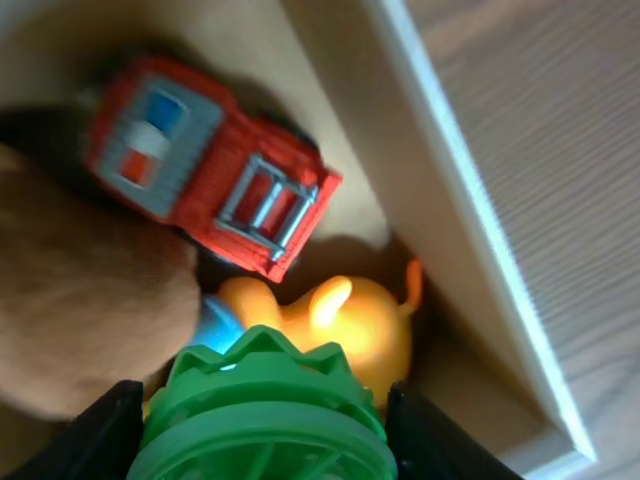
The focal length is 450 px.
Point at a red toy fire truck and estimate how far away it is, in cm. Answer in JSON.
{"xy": [205, 165], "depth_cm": 14.6}
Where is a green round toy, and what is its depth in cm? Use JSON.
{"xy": [263, 424], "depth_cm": 7.1}
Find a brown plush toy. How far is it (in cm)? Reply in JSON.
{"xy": [40, 284], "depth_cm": 13.3}
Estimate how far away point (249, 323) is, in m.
0.178
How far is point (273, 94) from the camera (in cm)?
20.8
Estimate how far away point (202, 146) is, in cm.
14.3
